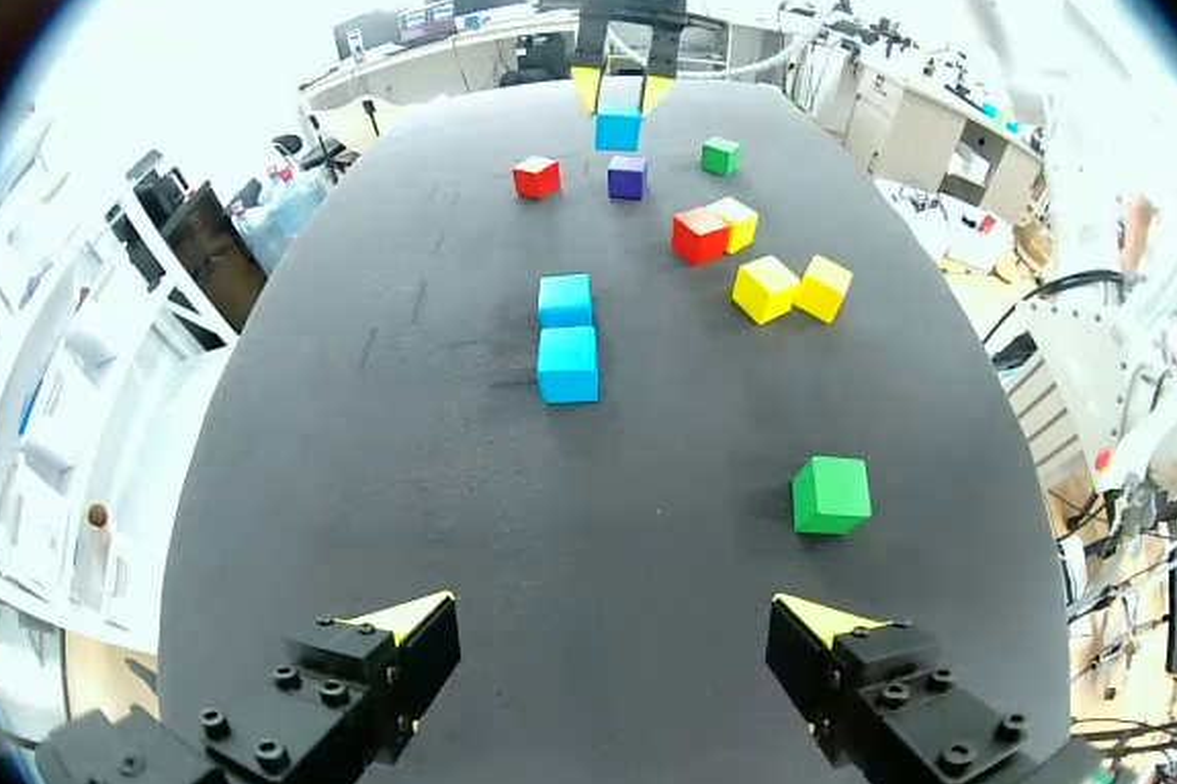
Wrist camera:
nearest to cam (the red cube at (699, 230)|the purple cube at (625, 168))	The red cube.
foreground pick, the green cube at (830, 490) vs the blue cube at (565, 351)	The green cube.
